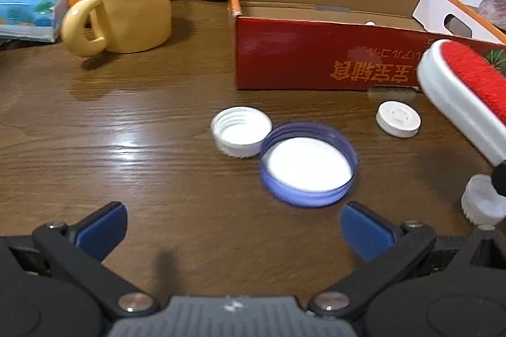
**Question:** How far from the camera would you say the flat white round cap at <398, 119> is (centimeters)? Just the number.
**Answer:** 26.7

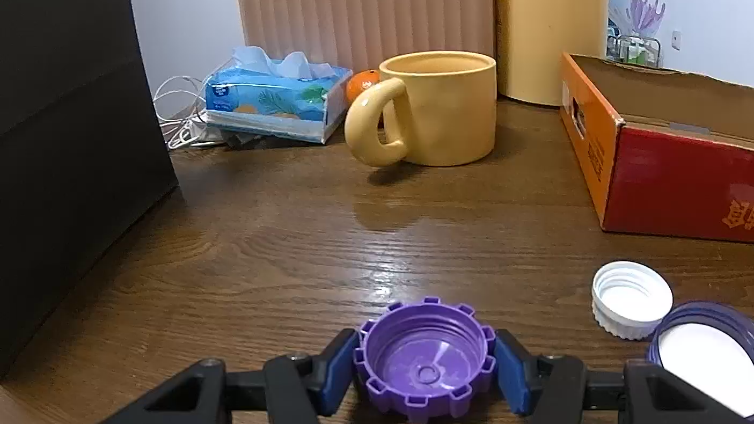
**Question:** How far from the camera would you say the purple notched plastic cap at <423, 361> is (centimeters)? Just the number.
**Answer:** 15.1

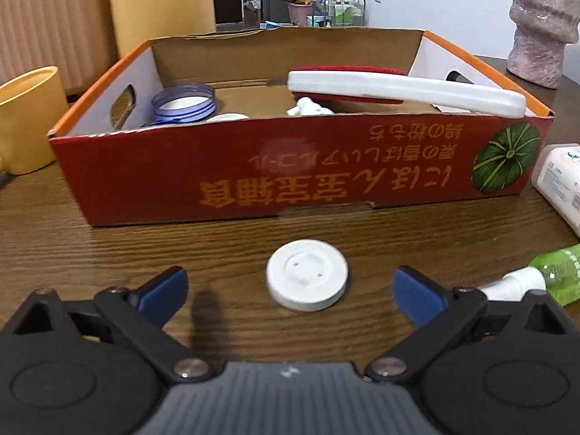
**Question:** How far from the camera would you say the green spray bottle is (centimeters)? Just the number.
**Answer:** 13.0

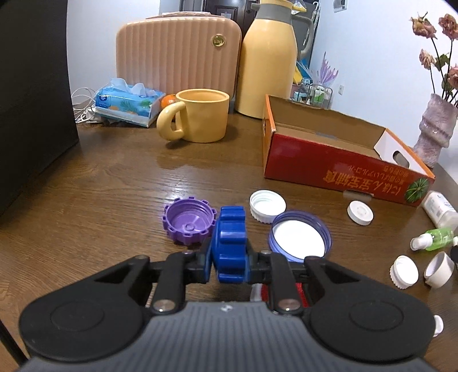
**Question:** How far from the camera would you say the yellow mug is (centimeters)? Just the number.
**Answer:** 34.1

